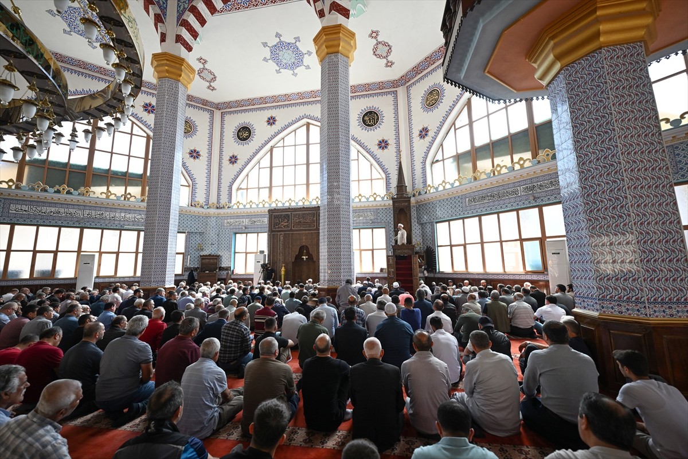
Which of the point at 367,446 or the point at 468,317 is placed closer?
the point at 367,446

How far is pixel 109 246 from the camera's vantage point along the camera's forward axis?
912 centimetres

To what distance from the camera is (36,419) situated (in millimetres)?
1218

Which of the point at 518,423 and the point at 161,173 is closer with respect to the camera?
the point at 518,423

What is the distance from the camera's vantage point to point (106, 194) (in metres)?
9.13

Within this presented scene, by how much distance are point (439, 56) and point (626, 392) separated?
9534 millimetres

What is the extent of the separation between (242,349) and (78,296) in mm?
3737

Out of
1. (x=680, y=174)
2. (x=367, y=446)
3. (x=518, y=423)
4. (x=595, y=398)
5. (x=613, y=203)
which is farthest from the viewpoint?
(x=680, y=174)

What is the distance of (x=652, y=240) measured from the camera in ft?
7.86

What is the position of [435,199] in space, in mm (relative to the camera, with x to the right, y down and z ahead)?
(2690, -885, 9086)

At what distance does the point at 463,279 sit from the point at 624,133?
20.2 ft

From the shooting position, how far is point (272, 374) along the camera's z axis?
1.94 m

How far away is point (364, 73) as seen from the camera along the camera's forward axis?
394 inches

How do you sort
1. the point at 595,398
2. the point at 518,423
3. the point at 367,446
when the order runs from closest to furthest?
the point at 367,446 < the point at 595,398 < the point at 518,423

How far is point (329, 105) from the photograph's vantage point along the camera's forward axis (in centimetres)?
561

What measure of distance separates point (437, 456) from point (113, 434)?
2.17m

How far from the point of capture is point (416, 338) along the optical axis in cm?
200

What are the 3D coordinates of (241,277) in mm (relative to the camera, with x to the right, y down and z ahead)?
(-3589, 1690, 10773)

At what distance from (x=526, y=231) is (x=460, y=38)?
207 inches

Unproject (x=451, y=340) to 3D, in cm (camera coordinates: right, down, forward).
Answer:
(91, 94, 263)

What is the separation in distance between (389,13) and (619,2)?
6.27m

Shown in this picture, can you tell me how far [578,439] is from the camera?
1.73 meters

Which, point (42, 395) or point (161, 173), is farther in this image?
point (161, 173)
